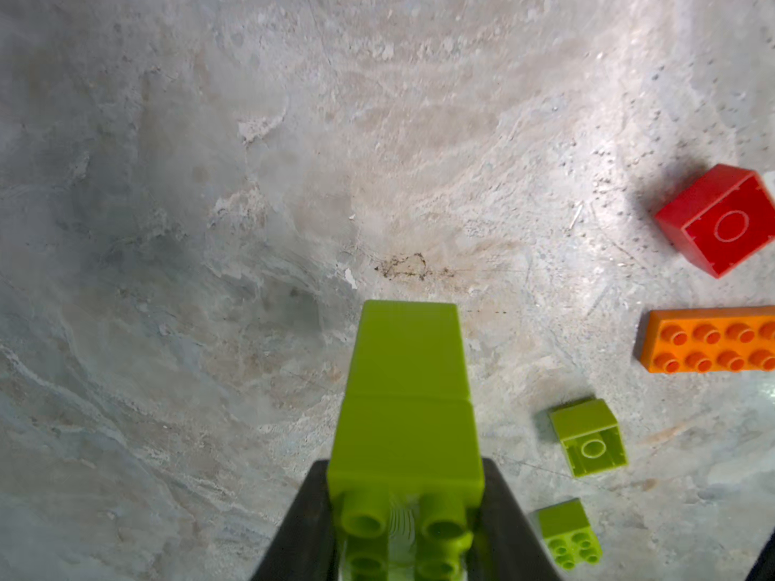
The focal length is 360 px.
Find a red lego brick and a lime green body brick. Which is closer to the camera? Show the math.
Red lego brick: at (722, 219), depth ≈ 15.3 cm
Lime green body brick: at (582, 422), depth ≈ 20.7 cm
Compare the depths: 15.3 < 20.7
Closer: red lego brick
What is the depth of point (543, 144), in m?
0.163
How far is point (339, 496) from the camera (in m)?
0.078
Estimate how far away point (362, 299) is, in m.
0.199
